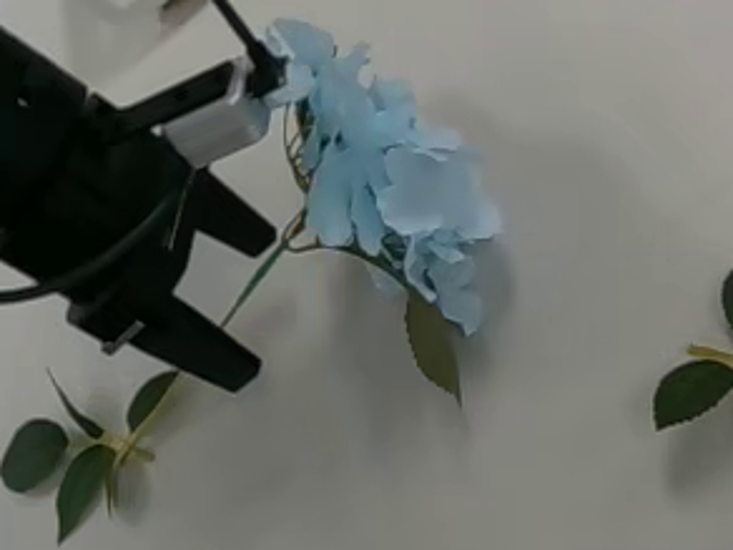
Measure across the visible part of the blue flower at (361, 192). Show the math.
Physical size ≈ 7.3 cm
Edges: (320, 239), (423, 122)
Size in pixels = √((423 - 320)² + (239 - 122)²) = 156 px
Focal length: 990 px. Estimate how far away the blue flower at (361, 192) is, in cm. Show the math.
Depth = focal length × physical size / size in pixels = 990 × 7.3 / 156 = 46.3 cm
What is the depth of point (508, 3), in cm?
61.5
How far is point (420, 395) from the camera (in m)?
0.488
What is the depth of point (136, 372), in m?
0.618
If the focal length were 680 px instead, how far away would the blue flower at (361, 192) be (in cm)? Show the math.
Depth = focal length × physical size / size in pixels = 680 × 7.3 / 156 = 31.8 cm
